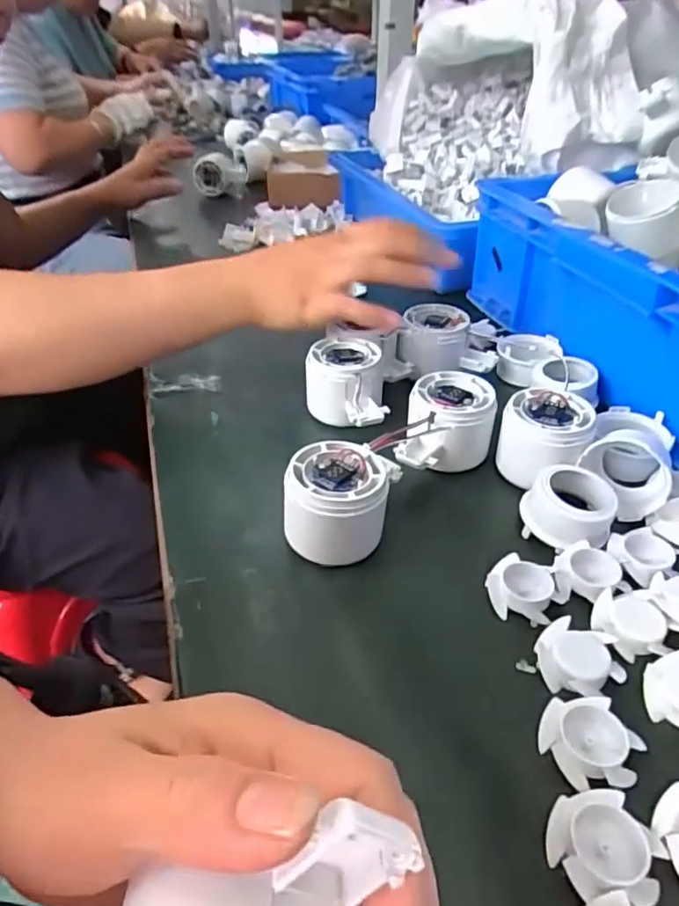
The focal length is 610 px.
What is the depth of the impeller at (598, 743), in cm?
26.8
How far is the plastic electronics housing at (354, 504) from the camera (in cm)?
35.3
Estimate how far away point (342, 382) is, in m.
0.446
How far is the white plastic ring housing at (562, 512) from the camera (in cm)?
37.0
